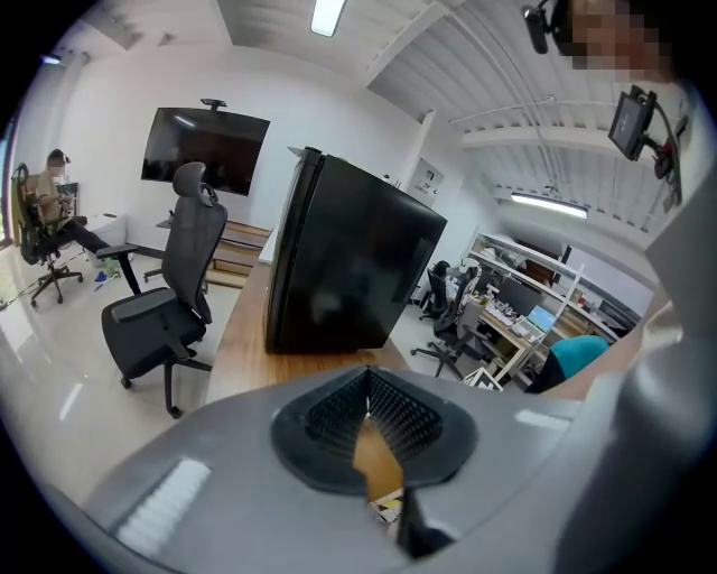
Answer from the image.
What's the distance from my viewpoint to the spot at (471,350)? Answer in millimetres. 1320mm
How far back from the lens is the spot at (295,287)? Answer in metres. 0.343m
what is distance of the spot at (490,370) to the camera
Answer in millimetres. 1772mm
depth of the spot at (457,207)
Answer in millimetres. 2438mm
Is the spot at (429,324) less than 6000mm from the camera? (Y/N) Y
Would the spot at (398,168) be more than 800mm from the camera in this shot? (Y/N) Y
